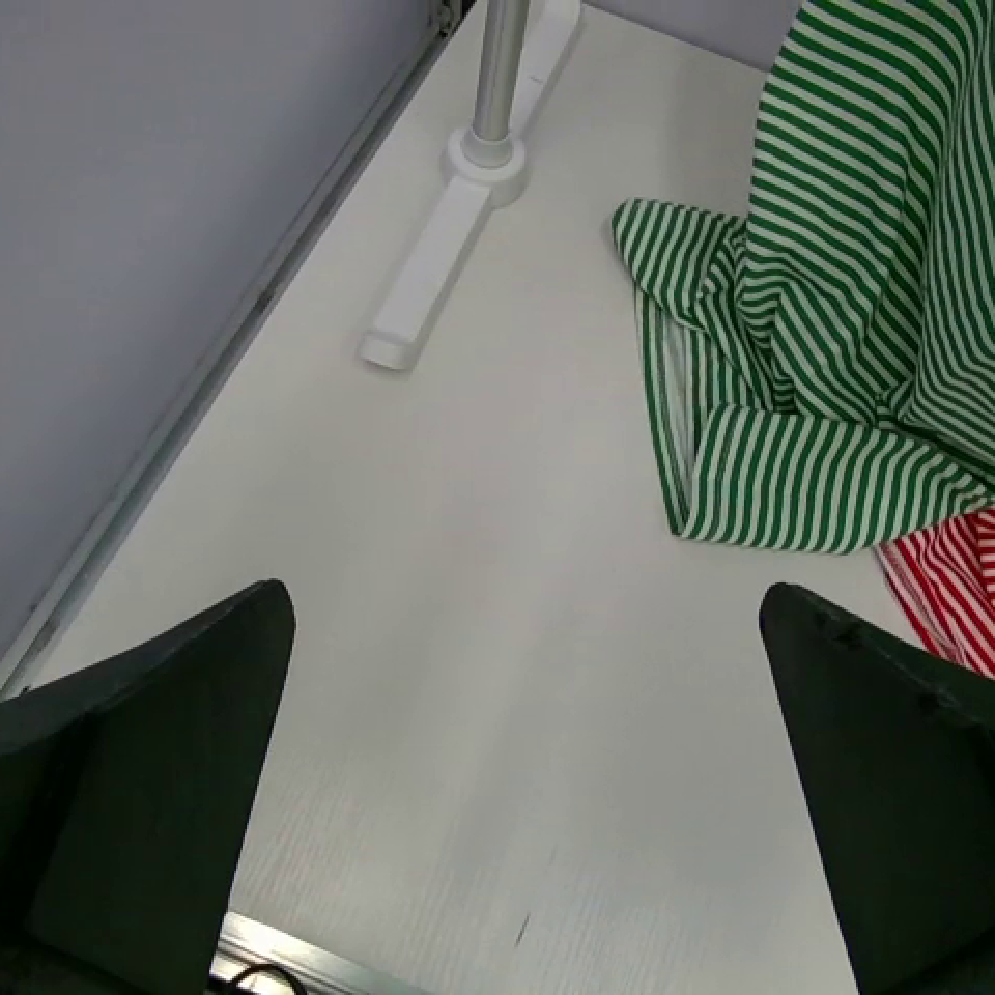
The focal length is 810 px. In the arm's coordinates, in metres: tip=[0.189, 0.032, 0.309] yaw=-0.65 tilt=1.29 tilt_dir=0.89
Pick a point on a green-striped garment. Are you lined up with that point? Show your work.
Green-striped garment: pixel (894, 351)
Where the gripper would land, going straight down: (470, 773)
Error right in the picture ≈ 0.234 m
Error up in the picture ≈ 0.232 m
Picture right, in the arm's axes = (cos(yaw), sin(yaw)) = (cos(-0.65), sin(-0.65)) = (0.796, -0.605)
Picture up, in the arm's axes = (-sin(yaw), cos(yaw)) = (0.605, 0.796)
Move = error right × picture right + error up × picture up = 0.234 × (0.796, -0.605) + 0.232 × (0.605, 0.796) = (0.327, 0.043) m
New position = tip + move = (0.189, 0.032) + (0.327, 0.043) = (0.516, 0.075) m
Distance to move = √(0.327² + 0.043²) = 0.330 m
Lined up (within 0.02 m)? 0.330 ≥ 0.02, so no
